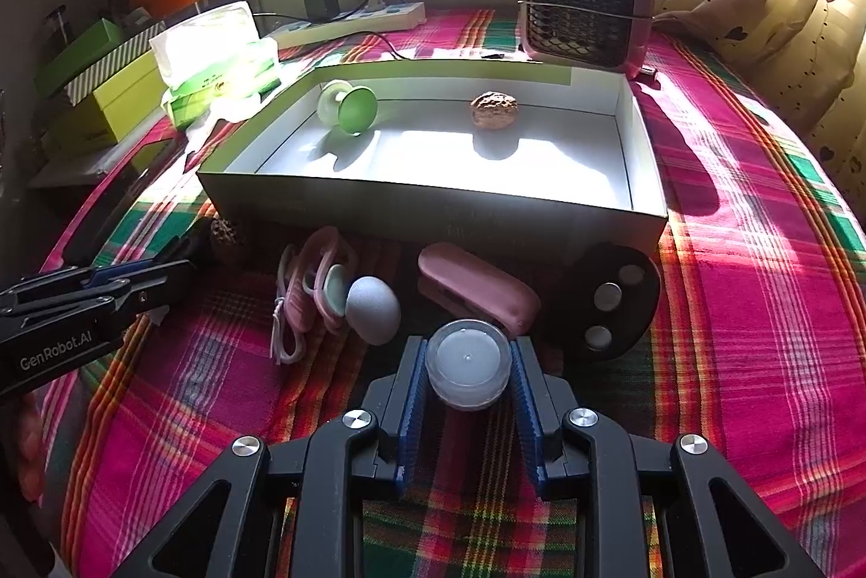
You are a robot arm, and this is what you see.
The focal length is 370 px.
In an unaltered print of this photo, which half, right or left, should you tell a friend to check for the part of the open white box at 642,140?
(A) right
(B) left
(A) right
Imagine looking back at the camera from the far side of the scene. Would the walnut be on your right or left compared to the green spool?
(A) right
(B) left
(B) left
